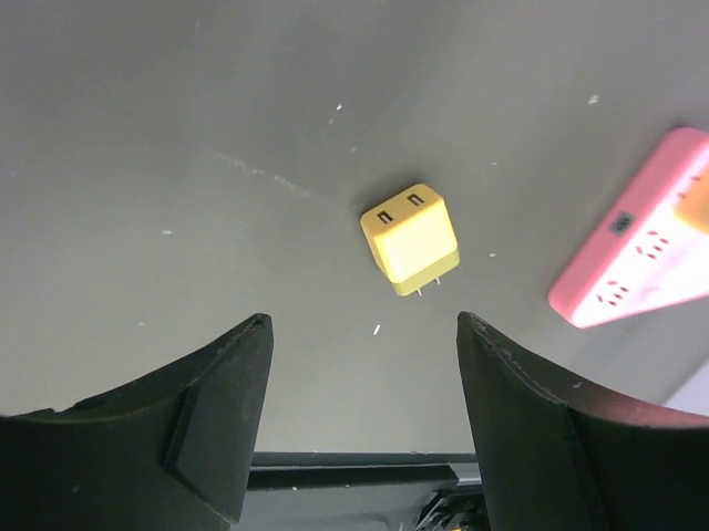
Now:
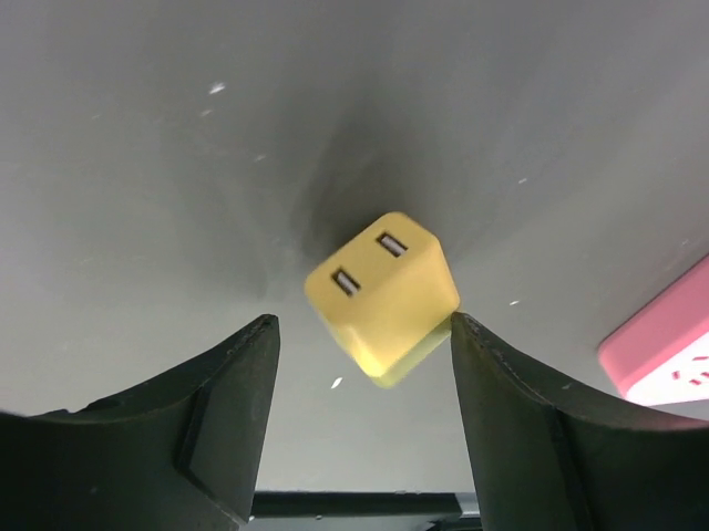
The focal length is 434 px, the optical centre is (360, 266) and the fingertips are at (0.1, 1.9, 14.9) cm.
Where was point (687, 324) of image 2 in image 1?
[603, 256]
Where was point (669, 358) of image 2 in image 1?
[593, 286]
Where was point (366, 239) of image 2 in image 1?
[400, 197]
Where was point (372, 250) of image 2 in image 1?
[404, 203]
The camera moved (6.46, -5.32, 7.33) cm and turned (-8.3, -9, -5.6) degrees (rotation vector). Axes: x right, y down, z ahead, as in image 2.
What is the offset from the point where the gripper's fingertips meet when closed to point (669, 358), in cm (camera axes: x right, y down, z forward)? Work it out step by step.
Match in image 1: (593, 286)
Lens distortion: small
Corrected for the turn = (593, 286) rotated by (8.3, 9, 5.6) degrees = (689, 250)
Shift in y = 250 - 358 = -108 px
Pixels from centre = 250 - 266 = -16 px
Depth = (focal length * move down - pixels from centre * move ahead) / shift = (434 * (-5.32) - (-16) * 7.33) / (-108) = (-2308.88 - (-117.28)) / (-108) = -2191.6 / (-108) = 20.3 cm
Right of the camera ~ 14.7 cm
Down from the camera ~ 4.4 cm
Offset = (right, down, depth) - fingertips = (14.7, 4.4, 20.3) - (0.1, 1.9, 14.9) = (14.6, 2.5, 5.4) cm
Between the fingers? no
